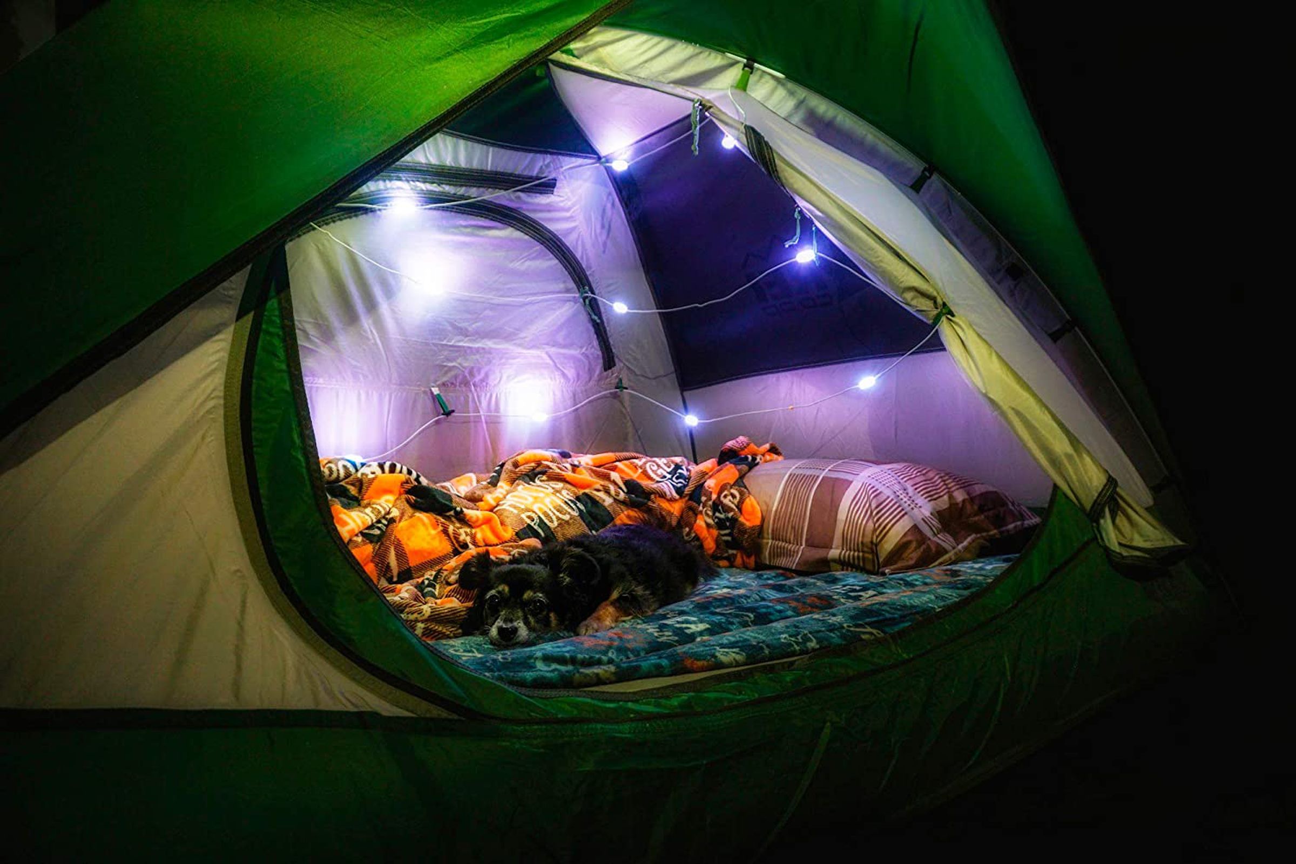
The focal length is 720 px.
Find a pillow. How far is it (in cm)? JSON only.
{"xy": [880, 515], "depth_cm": 153.6}
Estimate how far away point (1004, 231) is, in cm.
134.4
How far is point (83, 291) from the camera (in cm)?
66.6
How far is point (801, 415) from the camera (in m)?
2.113
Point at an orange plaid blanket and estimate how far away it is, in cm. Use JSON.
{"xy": [530, 515], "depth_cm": 164.7}
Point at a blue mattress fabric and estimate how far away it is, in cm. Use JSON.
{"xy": [733, 625], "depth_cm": 120.3}
